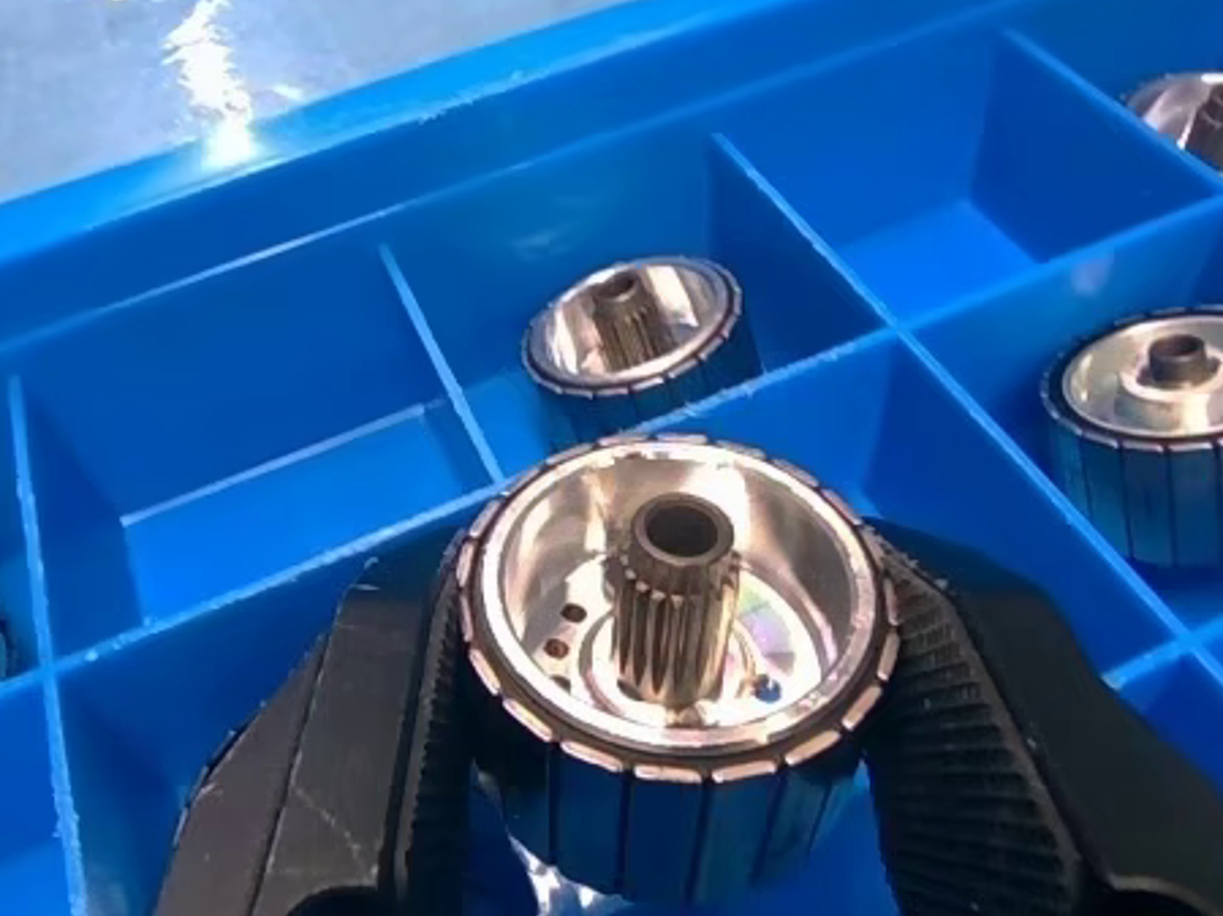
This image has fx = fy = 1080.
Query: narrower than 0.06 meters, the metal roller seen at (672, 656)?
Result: Yes.
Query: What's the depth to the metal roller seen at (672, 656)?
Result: 3.1 inches.
